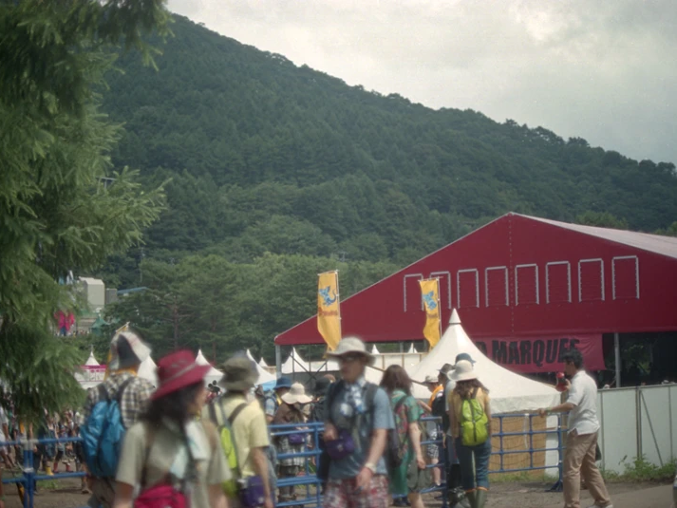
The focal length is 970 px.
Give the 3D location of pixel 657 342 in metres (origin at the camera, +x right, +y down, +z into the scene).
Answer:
(11.99, 3.32, 36.55)

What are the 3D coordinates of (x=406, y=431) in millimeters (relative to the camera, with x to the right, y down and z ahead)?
(623, 1619, 8860)

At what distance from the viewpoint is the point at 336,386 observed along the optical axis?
6.46m

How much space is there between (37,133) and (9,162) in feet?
1.45

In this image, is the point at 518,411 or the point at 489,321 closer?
the point at 518,411

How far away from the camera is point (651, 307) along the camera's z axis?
3255cm

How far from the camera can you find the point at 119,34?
27.1ft

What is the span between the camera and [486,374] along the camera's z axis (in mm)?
18707

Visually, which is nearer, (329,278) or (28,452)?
(28,452)

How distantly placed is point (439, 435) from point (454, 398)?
2.56 m

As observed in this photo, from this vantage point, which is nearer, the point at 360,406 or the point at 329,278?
the point at 360,406

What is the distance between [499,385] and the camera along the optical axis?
18.4m

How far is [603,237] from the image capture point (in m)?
34.3

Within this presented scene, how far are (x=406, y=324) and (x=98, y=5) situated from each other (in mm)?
32462

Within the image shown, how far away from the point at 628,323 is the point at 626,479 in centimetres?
1876

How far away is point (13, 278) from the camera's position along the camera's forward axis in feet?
36.4

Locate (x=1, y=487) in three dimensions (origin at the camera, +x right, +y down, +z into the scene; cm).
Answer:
(-161, 112, 465)

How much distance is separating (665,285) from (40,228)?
77.5ft

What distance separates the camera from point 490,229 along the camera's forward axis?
37.5m

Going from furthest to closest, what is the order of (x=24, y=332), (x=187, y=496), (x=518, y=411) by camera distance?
(x=518, y=411) > (x=24, y=332) > (x=187, y=496)

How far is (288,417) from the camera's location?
12405 mm

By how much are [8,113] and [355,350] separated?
4915mm

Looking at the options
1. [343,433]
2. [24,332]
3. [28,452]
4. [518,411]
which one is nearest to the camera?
[343,433]
